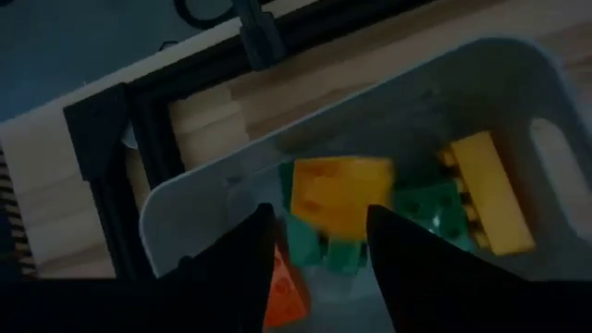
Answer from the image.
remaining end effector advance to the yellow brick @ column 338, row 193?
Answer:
about 4.1 centimeters
